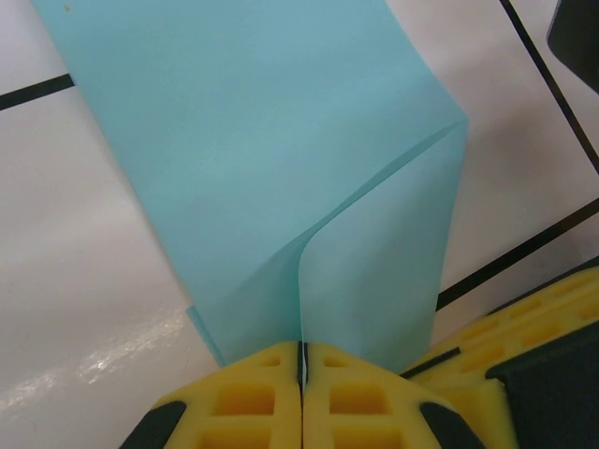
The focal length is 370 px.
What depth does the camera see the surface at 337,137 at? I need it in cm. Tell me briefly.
Depth: 11.0 centimeters.
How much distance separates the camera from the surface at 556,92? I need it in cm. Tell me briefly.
Close to 12.8 centimeters.
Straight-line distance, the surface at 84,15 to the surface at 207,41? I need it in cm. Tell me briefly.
Just about 3.4 centimeters.
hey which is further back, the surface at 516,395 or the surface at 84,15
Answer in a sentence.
The surface at 84,15, it's more distant.
